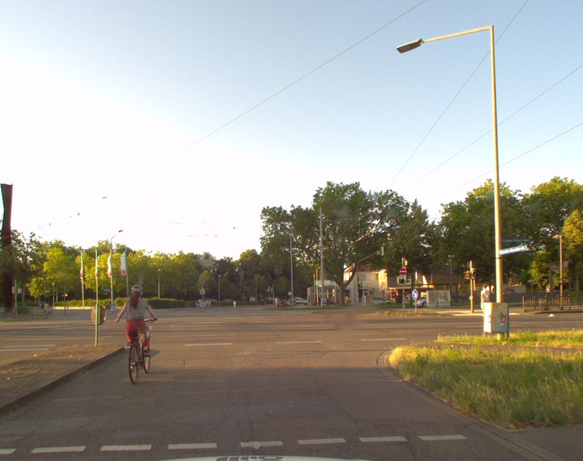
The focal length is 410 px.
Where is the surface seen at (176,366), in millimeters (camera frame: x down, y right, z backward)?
(2955, -2562, -8638)

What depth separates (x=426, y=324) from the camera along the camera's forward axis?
63.2ft

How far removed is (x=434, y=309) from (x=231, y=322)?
1724 centimetres

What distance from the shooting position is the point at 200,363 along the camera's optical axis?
353 inches

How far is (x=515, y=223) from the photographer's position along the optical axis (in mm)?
52139

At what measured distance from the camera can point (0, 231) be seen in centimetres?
5677

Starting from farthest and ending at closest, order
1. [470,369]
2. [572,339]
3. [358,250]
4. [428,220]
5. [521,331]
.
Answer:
1. [358,250]
2. [428,220]
3. [521,331]
4. [572,339]
5. [470,369]

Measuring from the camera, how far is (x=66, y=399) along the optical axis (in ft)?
18.3

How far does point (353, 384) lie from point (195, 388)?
8.93ft

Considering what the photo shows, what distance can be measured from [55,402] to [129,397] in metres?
1.05

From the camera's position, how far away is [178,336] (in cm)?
1531

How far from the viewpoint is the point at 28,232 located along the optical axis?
47.4 metres

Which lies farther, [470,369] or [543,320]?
[543,320]

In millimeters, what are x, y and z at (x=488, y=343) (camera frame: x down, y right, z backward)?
(3295, 5691, -12485)

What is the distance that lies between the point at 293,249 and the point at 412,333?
131 ft

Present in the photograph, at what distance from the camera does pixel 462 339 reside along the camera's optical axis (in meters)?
13.2

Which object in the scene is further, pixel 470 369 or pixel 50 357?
pixel 50 357

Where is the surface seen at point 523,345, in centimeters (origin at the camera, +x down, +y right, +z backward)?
(317, 629, -1182)

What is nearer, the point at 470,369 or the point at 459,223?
the point at 470,369

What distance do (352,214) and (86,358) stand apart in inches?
1947

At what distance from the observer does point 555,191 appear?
63.8 meters

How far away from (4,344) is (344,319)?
53.4 ft

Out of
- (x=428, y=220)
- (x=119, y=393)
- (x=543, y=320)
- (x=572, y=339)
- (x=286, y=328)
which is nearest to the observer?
(x=119, y=393)
